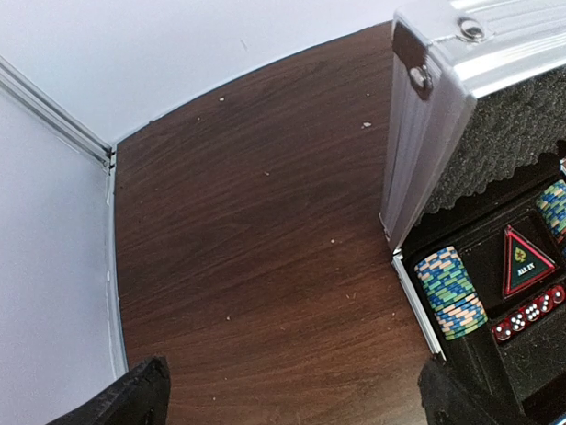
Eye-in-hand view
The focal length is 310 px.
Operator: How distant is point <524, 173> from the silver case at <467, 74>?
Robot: 240mm
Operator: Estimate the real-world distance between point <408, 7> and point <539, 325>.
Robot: 279mm
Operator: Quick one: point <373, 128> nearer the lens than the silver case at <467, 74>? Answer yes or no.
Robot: No
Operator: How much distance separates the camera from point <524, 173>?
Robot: 216mm
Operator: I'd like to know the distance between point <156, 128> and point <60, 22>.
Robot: 222mm
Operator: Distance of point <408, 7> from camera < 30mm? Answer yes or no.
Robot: No
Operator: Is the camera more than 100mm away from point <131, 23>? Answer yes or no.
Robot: Yes
